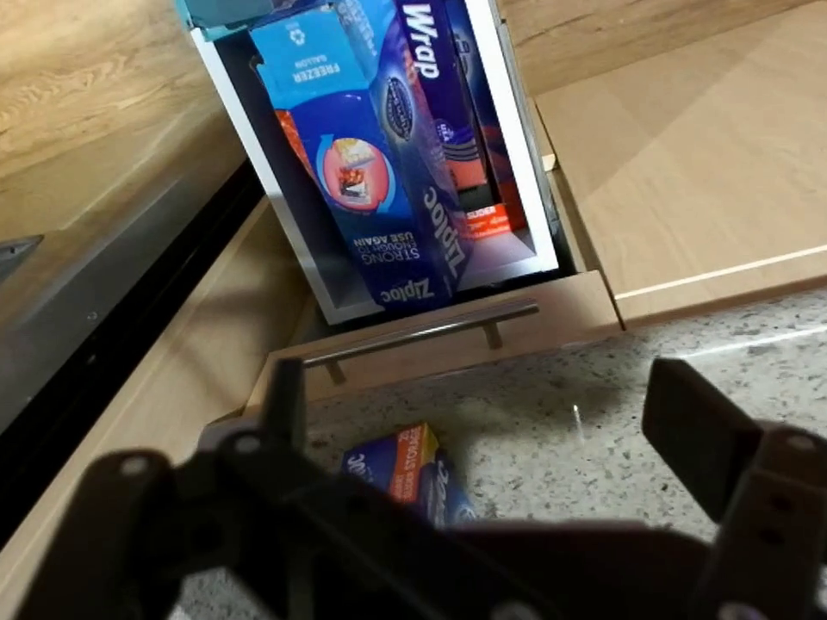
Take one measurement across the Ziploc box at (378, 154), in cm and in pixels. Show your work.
Real size ≈ 12.3 cm
Edges: (312, 176), (436, 135)
Size in pixels = sqrt((436 - 312)^2 + (176 - 135)^2) = 131 px
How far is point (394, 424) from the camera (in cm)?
41.1
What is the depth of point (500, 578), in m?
0.075
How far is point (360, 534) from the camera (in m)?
0.085
